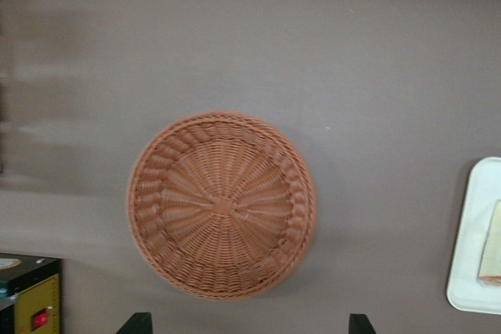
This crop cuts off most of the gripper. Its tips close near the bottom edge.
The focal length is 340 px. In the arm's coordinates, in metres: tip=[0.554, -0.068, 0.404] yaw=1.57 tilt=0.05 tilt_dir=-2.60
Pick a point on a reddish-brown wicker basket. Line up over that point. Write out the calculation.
Reddish-brown wicker basket: pixel (223, 204)
Spot straight below the gripper: (276, 214)
Error right in the picture ≈ -0.087 m
Error up in the picture ≈ 0.017 m
Picture right, in the arm's axes = (cos(yaw), sin(yaw)) = (cos(1.57), sin(1.57)) = (0.001, 1.000)
Picture up, in the arm's axes = (-sin(yaw), cos(yaw)) = (-1.000, 0.001)
Move = error right × picture right + error up × picture up = -0.087 × (0.001, 1.000) + 0.017 × (-1.000, 0.001) = (-0.017, -0.087) m
Goal = tip + move = (0.554, -0.068) + (-0.017, -0.087) = (0.537, -0.155) m
Distance to move = √((-0.017)² + (-0.087)²) = 0.089 m
Lined up to begin with (within 0.02 m)? 0.089 ≥ 0.02, so no
